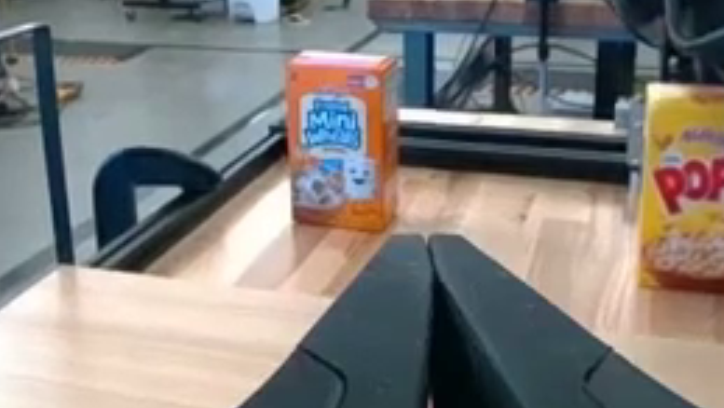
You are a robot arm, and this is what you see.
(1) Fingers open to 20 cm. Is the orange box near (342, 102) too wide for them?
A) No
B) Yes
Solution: A
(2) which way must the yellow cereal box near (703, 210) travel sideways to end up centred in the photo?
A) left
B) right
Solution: A
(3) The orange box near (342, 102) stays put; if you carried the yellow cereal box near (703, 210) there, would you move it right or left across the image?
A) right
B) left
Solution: B
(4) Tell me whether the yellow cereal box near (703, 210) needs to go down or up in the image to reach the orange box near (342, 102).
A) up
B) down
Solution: A
